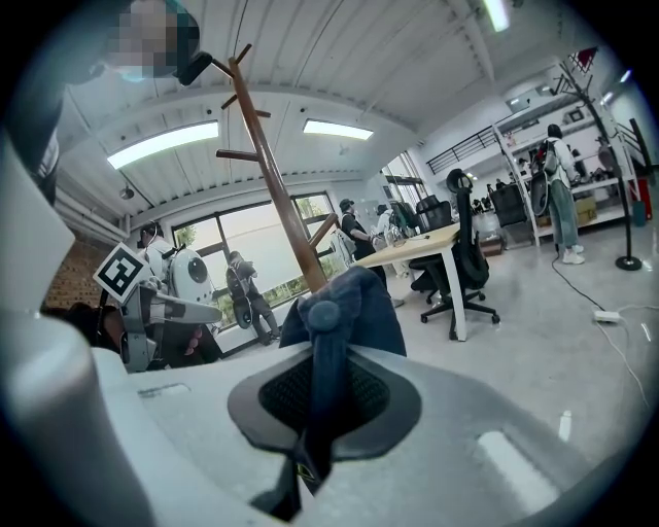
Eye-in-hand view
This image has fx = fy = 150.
What's the distance to the spot at (278,200) from the camera position?
1) 9 cm
2) 6 cm
3) 26 cm
4) 15 cm
3
How far is the spot at (211,183) from where the picture was taken?
1) 208 cm
2) 130 cm
3) 528 cm
4) 331 cm
1
whats closer to the camera the spot at (287,261) or the spot at (421,306)
1) the spot at (421,306)
2) the spot at (287,261)
1
Estimate the depth separation of the spot at (367,146) relative to the spot at (418,336).
1) 99 cm
2) 59 cm
3) 165 cm
4) 36 cm
3
What's the camera's distance to the spot at (258,249)?
1) 290 cm
2) 416 cm
1
